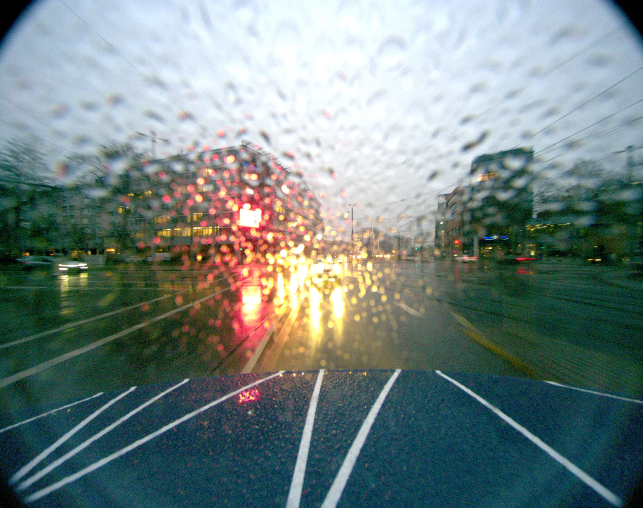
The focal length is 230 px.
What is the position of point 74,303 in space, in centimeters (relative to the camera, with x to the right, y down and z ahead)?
(-910, 174, 829)

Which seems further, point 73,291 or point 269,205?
point 269,205

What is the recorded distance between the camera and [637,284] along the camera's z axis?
11.0 m

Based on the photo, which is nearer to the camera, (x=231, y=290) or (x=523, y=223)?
(x=231, y=290)

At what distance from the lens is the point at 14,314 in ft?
22.8

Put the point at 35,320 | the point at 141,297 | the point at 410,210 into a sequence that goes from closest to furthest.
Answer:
the point at 35,320 < the point at 141,297 < the point at 410,210

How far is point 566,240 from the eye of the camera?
66115 mm

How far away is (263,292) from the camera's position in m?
10.1

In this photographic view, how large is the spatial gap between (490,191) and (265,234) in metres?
51.6

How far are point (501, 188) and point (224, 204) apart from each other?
5480 centimetres

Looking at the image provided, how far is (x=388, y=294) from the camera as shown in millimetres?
8939

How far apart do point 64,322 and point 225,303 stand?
159 inches

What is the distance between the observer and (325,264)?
14.1 metres

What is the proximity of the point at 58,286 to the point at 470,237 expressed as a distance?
281 ft

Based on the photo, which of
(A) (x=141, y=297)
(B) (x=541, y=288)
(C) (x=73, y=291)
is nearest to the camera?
(A) (x=141, y=297)

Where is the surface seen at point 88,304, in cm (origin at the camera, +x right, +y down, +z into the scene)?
(-850, 174, 820)

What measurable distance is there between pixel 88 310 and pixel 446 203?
26.0 meters

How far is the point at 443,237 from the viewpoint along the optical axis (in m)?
66.0

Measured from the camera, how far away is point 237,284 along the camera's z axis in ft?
40.8

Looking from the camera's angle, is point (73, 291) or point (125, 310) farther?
point (73, 291)

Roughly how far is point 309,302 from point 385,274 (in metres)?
10.3

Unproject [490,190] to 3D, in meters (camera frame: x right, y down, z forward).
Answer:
(35.67, -14.16, 48.16)

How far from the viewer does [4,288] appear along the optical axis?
38.6ft
